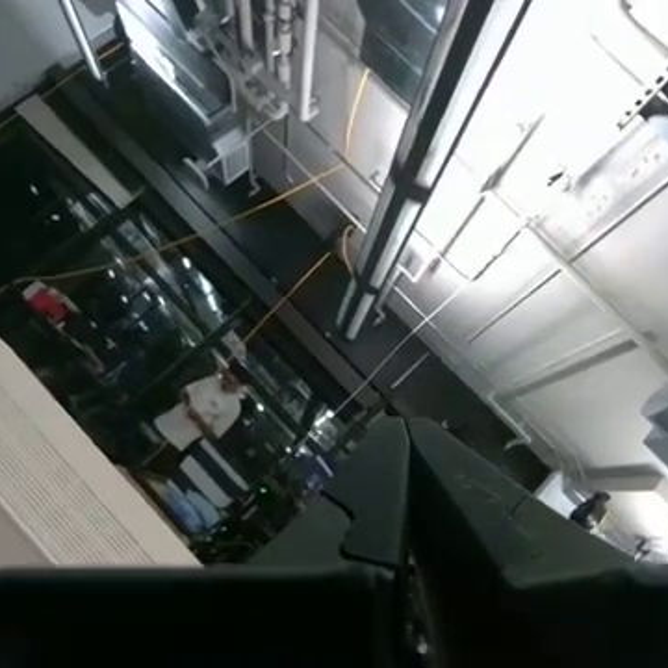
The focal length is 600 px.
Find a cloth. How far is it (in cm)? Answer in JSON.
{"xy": [214, 401], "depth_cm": 442.1}
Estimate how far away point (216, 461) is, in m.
2.723
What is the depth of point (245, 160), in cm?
483.8
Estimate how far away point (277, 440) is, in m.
4.424
